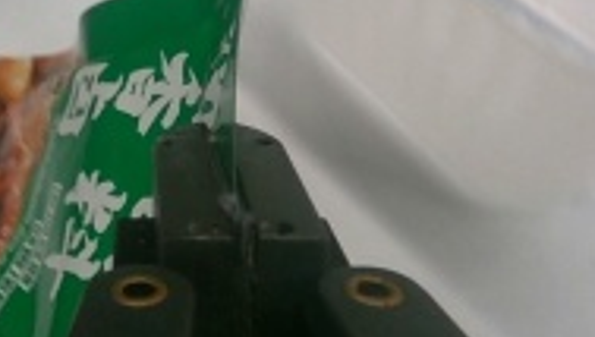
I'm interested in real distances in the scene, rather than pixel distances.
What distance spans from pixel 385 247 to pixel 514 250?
0.043 m

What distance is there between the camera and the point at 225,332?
8.2cm

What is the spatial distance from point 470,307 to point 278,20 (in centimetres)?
14.1

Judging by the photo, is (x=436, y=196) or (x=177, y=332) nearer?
(x=177, y=332)

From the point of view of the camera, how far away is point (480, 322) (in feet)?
0.794

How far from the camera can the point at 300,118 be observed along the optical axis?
0.279m

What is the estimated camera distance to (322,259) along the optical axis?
0.083 metres

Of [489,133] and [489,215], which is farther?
[489,215]

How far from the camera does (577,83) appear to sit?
0.597ft

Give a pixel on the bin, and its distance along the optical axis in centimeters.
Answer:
[555,1], 30.0 centimeters

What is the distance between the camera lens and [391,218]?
0.259 m

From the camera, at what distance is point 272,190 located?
0.307 feet

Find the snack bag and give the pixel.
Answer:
(118,190)

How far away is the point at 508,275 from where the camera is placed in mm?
250

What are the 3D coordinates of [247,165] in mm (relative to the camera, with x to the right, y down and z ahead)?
(-8, 0, 103)

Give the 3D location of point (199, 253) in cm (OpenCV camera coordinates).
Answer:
(-1.2, 1.0, 8.1)

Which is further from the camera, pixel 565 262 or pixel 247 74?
pixel 247 74
